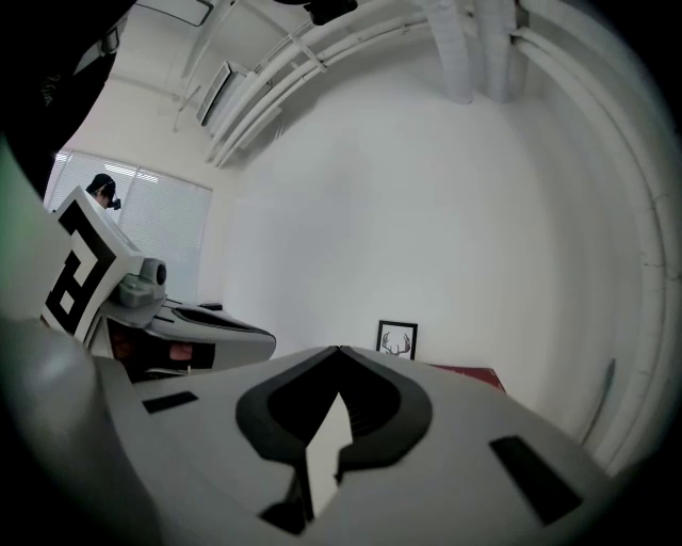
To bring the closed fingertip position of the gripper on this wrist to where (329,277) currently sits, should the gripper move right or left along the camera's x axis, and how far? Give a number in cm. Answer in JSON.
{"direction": "left", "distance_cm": 6.5}

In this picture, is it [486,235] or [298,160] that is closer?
[486,235]

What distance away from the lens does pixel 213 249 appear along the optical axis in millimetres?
1741

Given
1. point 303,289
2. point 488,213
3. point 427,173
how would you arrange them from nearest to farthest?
point 488,213, point 427,173, point 303,289

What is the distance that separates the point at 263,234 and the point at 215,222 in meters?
1.242

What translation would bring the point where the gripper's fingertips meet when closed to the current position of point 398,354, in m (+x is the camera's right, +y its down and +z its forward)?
(0.208, 0.267, 0.440)

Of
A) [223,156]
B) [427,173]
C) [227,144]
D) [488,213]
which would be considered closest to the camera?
[488,213]

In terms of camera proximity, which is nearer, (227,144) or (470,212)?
(470,212)

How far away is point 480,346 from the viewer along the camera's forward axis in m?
0.422

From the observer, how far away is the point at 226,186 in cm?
186.4

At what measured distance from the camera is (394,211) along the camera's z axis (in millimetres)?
650

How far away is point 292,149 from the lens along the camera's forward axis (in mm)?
1184

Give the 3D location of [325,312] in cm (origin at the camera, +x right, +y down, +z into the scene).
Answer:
(-9.4, 22.0, 78.7)

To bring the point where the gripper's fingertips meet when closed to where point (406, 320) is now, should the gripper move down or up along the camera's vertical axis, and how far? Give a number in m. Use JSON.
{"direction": "down", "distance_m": 0.143}

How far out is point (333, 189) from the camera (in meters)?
0.857

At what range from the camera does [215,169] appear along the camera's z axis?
173.9 cm

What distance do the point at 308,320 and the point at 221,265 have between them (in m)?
1.715

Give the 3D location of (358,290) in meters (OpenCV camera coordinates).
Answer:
(0.063, 0.095, 0.703)

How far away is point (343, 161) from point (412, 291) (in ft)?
2.640

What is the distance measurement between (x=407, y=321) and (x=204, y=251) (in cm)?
233.3

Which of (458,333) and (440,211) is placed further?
(440,211)

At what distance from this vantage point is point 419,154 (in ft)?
1.978

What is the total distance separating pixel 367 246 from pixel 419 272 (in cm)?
24.9

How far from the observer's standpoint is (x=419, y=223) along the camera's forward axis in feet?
1.934

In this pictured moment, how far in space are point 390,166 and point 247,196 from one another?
1.601 meters

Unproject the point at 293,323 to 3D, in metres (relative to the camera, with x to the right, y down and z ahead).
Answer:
(-0.300, 0.324, 0.905)

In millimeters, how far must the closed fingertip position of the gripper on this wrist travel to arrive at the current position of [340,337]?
675
